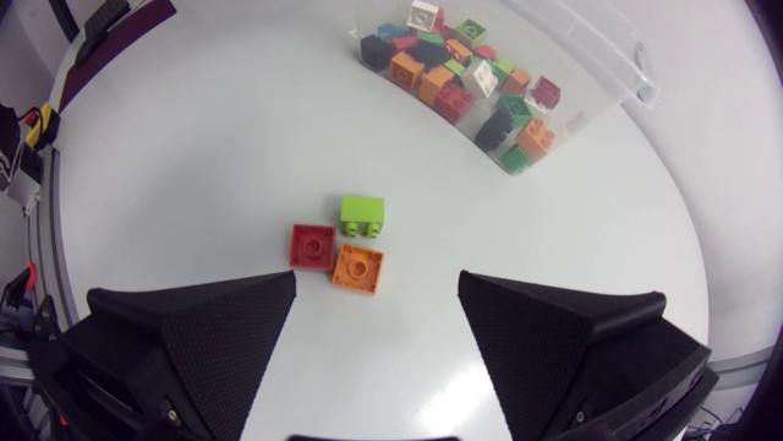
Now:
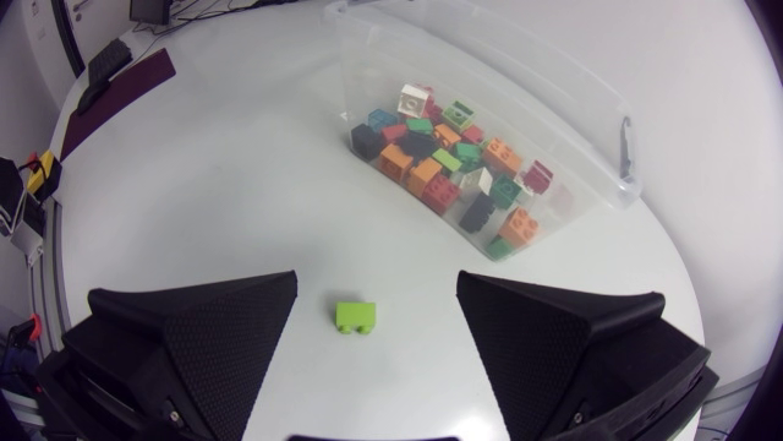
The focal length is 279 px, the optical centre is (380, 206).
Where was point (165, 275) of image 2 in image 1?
[163, 194]
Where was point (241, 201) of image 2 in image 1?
[245, 113]
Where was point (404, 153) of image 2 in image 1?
[415, 60]
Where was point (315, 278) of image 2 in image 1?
[321, 183]
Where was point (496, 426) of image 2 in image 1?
hidden
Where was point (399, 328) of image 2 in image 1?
[410, 237]
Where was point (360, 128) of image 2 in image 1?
[369, 38]
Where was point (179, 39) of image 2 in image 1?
out of view
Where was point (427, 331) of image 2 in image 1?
[440, 241]
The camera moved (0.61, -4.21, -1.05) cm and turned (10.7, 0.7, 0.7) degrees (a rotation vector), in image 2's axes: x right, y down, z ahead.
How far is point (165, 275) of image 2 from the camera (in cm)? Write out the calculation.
Match in image 1: (163, 194)
Lens distortion: too large to triangulate
Depth ≈ 22.5 cm
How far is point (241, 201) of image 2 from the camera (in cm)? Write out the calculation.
Match in image 1: (245, 113)
Lens distortion: too large to triangulate
Depth ≈ 28.5 cm
